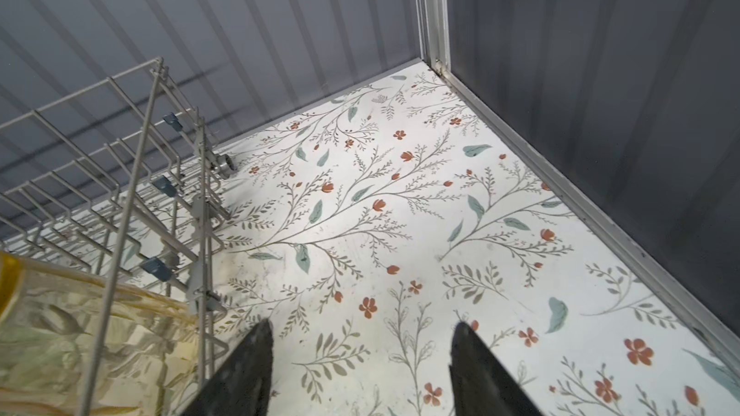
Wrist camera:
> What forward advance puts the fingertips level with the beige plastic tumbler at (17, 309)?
Roughly 4 cm ahead of the tips.
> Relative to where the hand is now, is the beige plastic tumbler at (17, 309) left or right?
My answer: left.
